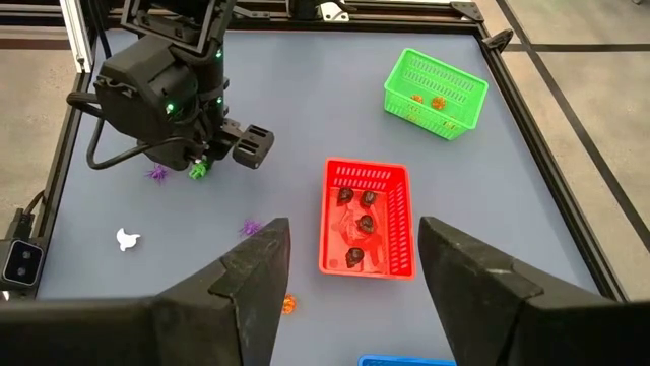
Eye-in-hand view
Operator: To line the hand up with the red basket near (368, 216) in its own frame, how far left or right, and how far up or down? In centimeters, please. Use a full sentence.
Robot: It's 5.3 cm right and 14.8 cm down in the gripper's frame.
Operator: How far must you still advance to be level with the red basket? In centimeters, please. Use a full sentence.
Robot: The approach-axis offset between the TCP and the red basket is 31.7 cm.
